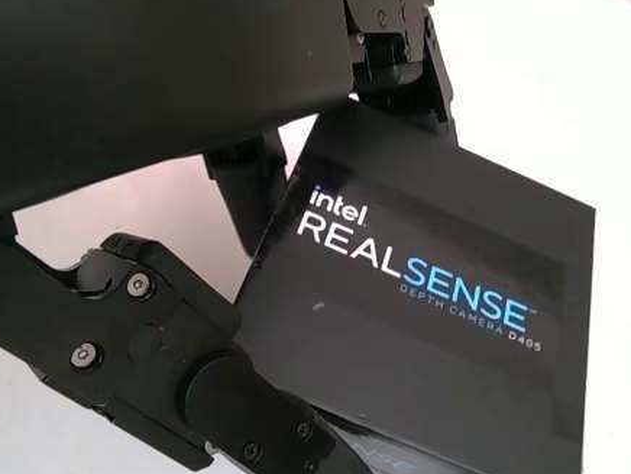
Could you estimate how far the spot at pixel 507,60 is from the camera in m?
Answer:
That's 0.308 meters.
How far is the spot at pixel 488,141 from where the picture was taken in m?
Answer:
The camera is 0.276 meters from the spot at pixel 488,141.
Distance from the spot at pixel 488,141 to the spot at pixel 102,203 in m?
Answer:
Around 0.180 meters, point to point.
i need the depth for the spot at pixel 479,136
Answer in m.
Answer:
0.276 meters or so.
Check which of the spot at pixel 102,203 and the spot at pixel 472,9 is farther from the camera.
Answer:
The spot at pixel 472,9 sits farther back.
